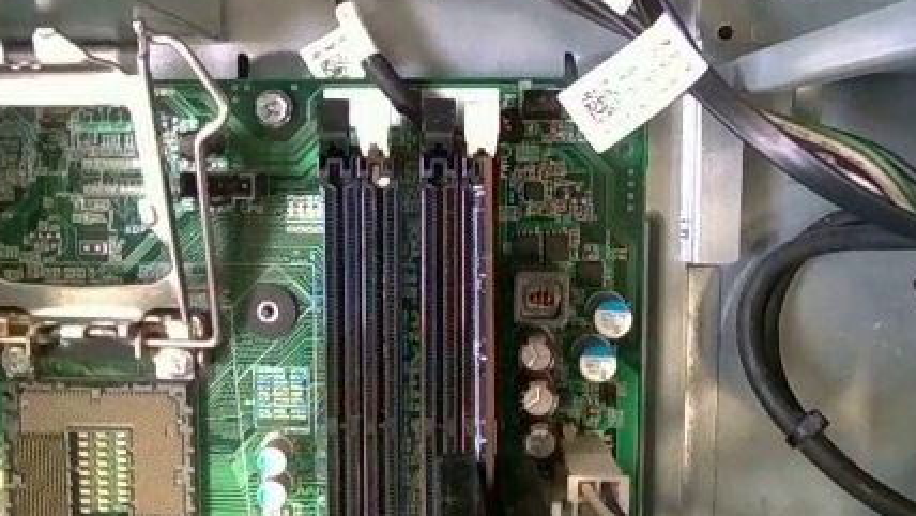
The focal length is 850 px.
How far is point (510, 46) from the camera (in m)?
0.187
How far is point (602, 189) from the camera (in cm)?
17.9
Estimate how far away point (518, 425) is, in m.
0.179
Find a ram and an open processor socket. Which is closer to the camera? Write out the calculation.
Ram: at (486, 341), depth ~ 16.4 cm
Open processor socket: at (97, 478), depth ~ 18.6 cm
Compare the depths: 16.4 < 18.6
Closer to the camera: ram
